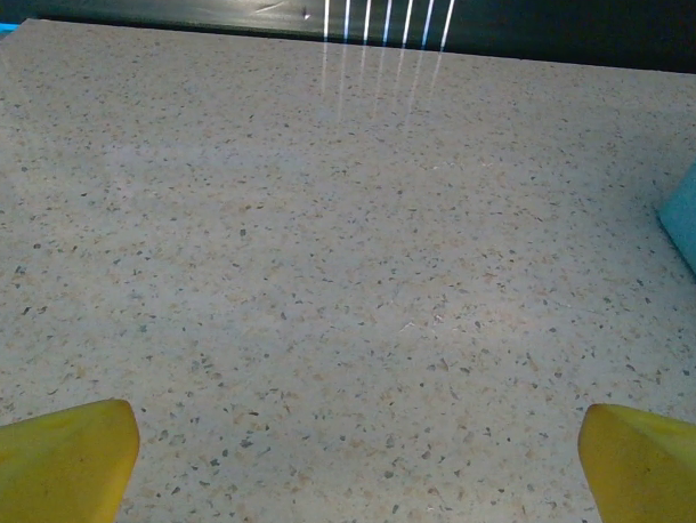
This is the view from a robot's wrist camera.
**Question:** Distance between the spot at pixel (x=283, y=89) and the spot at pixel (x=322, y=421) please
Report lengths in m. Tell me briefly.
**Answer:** Around 0.256 meters, point to point.

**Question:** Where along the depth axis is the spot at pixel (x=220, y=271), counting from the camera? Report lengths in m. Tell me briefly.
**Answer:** The camera is 0.214 meters from the spot at pixel (x=220, y=271).

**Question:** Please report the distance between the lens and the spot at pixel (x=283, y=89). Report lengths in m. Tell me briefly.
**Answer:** Estimated at 0.336 meters.

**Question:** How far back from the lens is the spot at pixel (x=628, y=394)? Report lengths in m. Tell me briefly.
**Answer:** I'd estimate 0.188 meters.

